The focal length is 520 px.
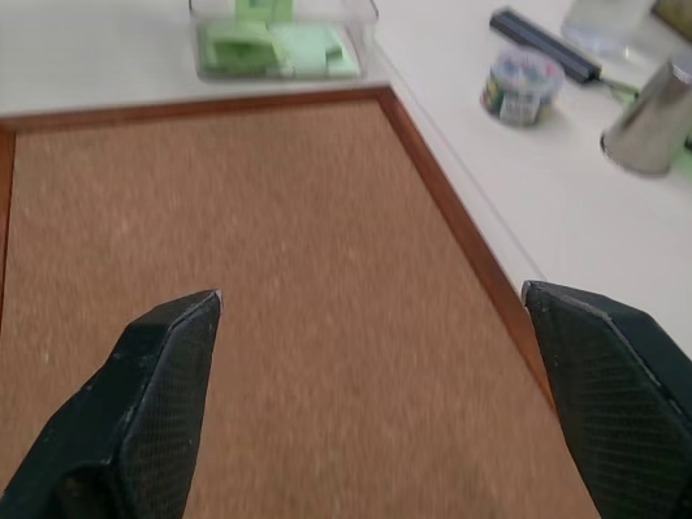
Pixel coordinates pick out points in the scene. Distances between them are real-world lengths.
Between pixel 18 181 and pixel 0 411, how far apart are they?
14.9 centimetres

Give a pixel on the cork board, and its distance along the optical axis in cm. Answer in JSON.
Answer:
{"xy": [252, 316], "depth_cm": 26.9}

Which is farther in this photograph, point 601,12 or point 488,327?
point 601,12

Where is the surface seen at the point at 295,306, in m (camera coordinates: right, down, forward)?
(-0.027, 0.025, 0.278)

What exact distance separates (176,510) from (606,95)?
1.768 feet

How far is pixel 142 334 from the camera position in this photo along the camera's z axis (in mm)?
75

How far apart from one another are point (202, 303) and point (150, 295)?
0.621 ft

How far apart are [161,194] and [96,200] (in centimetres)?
3.8

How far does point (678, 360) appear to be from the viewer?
7.0 cm

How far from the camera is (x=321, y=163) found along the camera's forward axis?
1.161 ft

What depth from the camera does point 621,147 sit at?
0.425 meters

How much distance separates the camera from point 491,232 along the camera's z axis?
35.6 cm

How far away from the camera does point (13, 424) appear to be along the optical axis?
215 mm

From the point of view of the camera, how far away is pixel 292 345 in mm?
263

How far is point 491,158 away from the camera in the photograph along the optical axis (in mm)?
407

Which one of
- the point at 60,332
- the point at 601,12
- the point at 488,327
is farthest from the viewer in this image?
the point at 601,12

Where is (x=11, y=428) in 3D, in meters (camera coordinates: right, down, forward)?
(-0.144, 0.073, 0.214)

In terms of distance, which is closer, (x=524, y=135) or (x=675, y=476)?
(x=675, y=476)
